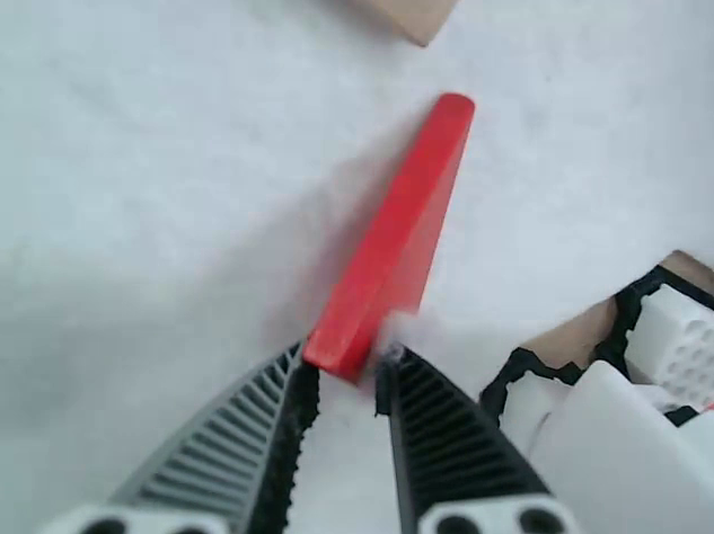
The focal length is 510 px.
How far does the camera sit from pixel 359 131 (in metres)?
0.112

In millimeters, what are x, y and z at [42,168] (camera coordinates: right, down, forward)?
(-60, -19, 98)

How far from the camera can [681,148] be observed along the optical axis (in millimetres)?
143

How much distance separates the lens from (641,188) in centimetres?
14.6

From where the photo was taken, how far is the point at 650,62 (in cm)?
12.6

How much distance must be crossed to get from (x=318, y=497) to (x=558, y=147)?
0.136 m

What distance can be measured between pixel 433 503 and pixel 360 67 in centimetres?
8.3

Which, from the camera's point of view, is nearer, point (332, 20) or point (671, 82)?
point (332, 20)

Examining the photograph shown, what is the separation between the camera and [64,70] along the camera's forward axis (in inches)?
3.57

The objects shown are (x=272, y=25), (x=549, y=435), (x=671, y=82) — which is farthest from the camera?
(x=549, y=435)

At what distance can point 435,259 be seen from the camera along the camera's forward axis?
138 millimetres

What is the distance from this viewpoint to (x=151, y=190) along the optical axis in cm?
10.6

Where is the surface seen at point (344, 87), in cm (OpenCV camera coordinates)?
(-0.3, -3.8, 10.7)

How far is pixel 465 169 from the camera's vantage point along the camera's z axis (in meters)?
0.126

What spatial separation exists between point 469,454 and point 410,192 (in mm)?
55

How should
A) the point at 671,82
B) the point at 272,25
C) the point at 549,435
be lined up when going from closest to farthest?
the point at 272,25 → the point at 671,82 → the point at 549,435

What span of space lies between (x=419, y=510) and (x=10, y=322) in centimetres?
9.5

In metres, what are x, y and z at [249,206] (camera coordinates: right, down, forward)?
(-0.024, -0.013, 0.114)

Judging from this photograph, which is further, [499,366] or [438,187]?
[499,366]

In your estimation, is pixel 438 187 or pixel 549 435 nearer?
pixel 438 187

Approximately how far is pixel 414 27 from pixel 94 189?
0.233 feet

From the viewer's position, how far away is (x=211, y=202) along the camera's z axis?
0.111 meters

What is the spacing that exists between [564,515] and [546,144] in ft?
0.291
